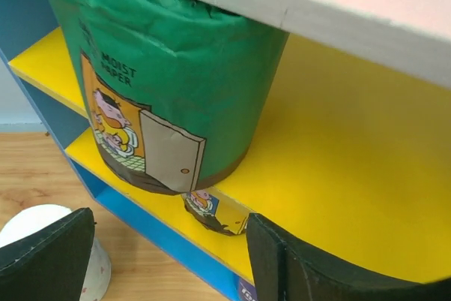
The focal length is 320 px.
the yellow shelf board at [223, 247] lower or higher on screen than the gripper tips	lower
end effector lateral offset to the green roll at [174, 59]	right 3 millimetres
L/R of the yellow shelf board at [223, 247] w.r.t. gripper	right
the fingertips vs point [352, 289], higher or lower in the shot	higher
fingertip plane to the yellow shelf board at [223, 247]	72 millimetres
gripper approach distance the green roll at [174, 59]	25 millimetres
